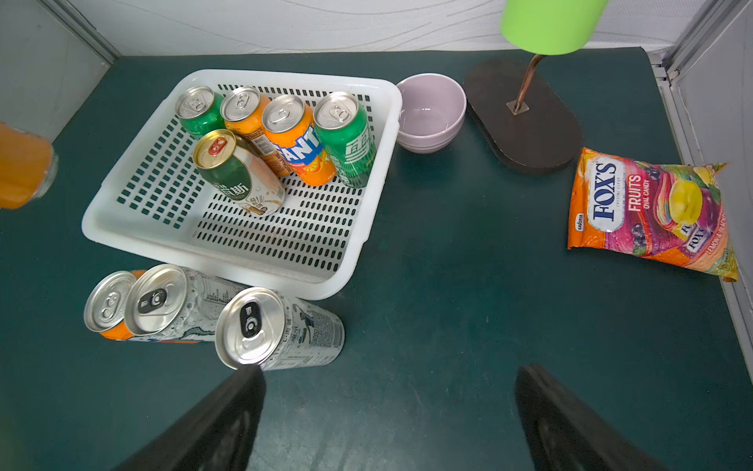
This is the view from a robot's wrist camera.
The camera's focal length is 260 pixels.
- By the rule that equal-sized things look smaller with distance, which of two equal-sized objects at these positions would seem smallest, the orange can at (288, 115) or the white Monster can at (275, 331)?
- the orange can
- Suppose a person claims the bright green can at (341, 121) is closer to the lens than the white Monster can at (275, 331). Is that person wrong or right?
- wrong
